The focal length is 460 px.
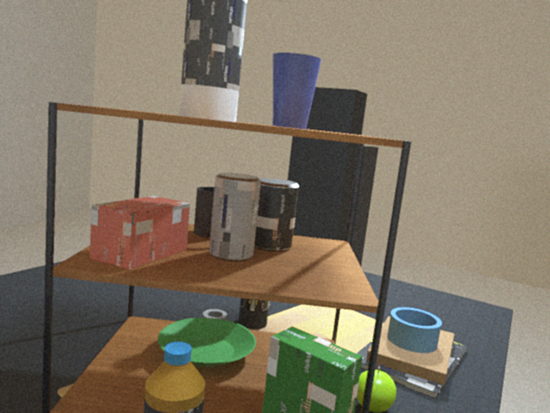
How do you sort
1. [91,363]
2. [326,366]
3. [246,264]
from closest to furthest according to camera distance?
[326,366]
[246,264]
[91,363]

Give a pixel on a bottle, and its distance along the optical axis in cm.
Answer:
(175, 384), 50.7 cm

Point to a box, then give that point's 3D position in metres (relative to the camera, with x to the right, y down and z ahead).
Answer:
(138, 231), at (-0.174, 0.031, 0.588)

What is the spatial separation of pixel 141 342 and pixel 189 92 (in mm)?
461

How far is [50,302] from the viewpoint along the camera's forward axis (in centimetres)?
55.9

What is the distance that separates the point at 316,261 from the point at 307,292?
0.143m

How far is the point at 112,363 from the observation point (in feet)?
2.393

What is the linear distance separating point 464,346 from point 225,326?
0.482 meters

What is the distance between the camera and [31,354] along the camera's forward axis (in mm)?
748

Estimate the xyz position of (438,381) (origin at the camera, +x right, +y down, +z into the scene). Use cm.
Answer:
(27.5, 29.3, 77.1)

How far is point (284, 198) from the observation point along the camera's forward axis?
0.722m

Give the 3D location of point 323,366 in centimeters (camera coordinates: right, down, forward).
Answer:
(4.9, 16.0, 46.2)

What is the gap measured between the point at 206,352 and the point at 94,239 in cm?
30.3

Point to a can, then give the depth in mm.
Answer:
(234, 216), 648 mm

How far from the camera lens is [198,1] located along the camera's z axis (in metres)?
0.559

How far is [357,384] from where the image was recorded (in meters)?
0.481

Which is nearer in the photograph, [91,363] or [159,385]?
[159,385]

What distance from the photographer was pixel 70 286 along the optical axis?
1.042 m

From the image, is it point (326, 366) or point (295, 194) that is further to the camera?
point (295, 194)

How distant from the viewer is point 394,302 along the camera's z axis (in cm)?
116.4
